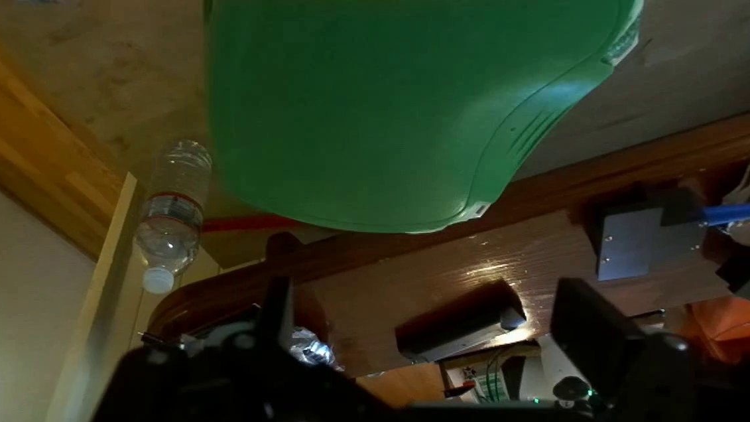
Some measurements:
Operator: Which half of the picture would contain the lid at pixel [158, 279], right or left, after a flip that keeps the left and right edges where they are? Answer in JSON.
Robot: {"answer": "left"}
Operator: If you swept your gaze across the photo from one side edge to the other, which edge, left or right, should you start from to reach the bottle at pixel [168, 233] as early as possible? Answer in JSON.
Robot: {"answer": "left"}
